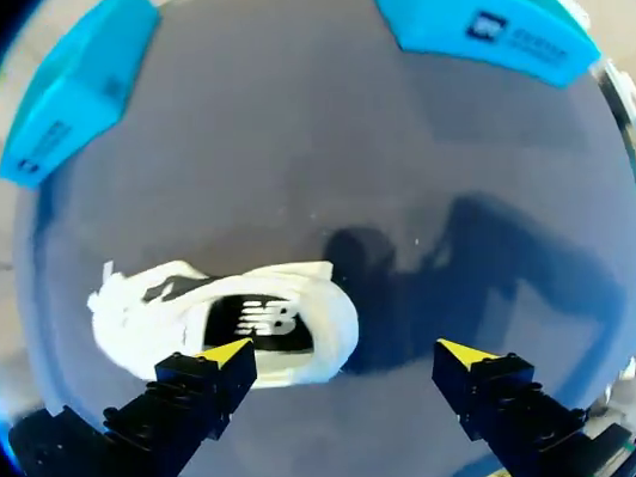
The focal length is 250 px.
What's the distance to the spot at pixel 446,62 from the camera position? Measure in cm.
about 25 cm

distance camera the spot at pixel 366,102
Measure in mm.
about 243 mm

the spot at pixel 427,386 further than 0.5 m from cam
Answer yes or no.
no

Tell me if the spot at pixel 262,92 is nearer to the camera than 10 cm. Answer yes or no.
no

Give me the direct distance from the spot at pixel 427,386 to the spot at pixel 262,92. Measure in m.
about 0.37 m

